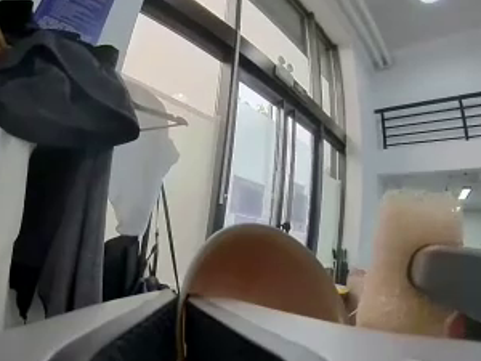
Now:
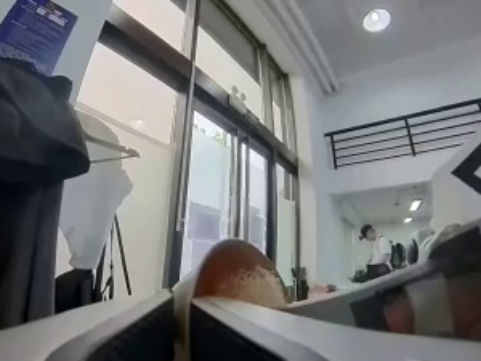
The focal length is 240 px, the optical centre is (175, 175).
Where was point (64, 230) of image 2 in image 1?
[112, 197]
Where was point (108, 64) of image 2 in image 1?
[151, 35]
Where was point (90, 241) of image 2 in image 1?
[137, 208]
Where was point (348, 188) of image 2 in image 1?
[397, 170]
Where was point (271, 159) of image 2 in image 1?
[318, 135]
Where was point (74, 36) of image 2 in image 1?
[116, 6]
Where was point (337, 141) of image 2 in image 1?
[387, 119]
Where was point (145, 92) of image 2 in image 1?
[188, 63]
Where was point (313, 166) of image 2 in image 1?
[362, 144]
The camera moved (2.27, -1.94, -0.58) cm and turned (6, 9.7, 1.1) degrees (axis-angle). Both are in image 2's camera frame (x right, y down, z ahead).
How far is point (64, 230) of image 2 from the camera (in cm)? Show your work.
In image 1: (112, 197)
Lens distortion: too large to triangulate
Estimated depth ≈ 71.9 cm
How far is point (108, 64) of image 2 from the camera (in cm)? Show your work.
In image 1: (151, 35)
Lens distortion: too large to triangulate
Estimated depth ≈ 163.1 cm
